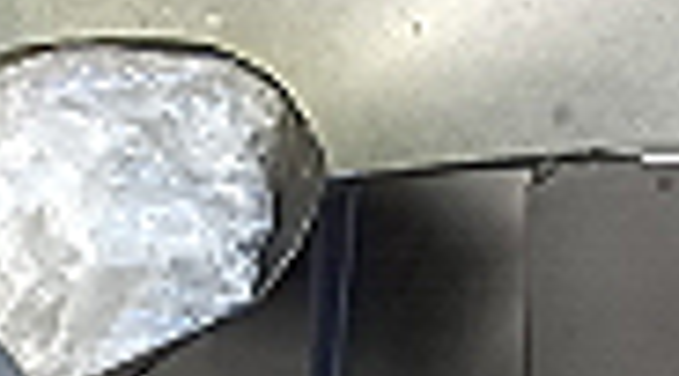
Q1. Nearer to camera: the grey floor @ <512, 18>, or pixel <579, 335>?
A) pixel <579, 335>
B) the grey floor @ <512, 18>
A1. A) pixel <579, 335>

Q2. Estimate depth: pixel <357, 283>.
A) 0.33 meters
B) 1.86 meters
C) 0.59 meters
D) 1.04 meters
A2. C) 0.59 meters

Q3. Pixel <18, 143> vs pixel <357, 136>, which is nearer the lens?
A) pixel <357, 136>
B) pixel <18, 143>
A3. B) pixel <18, 143>

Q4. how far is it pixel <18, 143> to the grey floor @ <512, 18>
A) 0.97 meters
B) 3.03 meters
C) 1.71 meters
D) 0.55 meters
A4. D) 0.55 meters

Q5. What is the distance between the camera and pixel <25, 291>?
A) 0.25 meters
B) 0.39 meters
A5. B) 0.39 meters

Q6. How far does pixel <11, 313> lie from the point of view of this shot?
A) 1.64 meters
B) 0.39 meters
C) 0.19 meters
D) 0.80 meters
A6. B) 0.39 meters

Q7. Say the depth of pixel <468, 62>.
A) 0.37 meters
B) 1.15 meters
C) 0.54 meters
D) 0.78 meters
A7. D) 0.78 meters

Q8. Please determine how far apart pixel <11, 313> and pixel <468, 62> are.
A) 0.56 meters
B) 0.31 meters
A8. A) 0.56 meters

